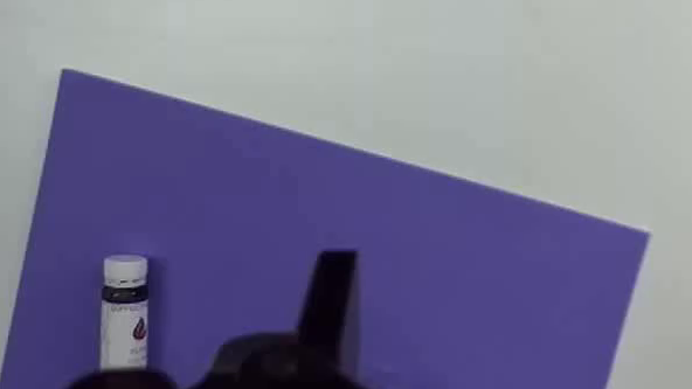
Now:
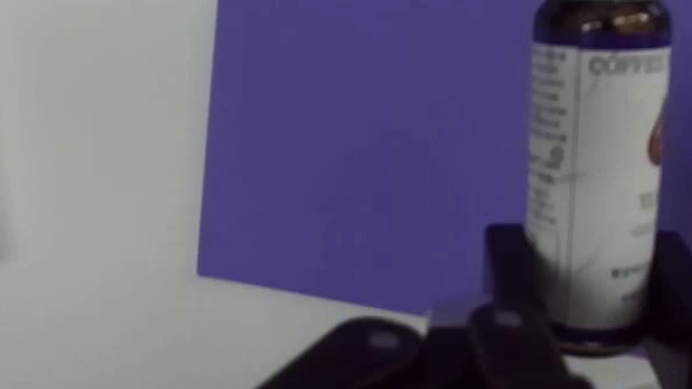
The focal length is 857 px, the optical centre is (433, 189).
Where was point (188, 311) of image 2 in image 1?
out of view
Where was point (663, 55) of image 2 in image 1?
moved
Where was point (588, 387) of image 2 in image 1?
on the gripper
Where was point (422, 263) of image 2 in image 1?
out of view
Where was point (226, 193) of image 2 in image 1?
out of view
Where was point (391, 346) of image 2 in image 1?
on the gripper
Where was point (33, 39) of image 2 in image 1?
out of view
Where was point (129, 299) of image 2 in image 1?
out of view
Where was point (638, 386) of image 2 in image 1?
out of view
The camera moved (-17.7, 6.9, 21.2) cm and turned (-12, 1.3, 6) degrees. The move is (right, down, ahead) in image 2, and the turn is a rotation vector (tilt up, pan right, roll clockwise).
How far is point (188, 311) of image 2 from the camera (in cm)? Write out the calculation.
Same point in image 1: out of view, so can't triangulate
Depth ~ 32.3 cm
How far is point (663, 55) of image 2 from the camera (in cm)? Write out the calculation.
Same point in image 1: it moved, so can't triangulate
Depth ~ 14.3 cm
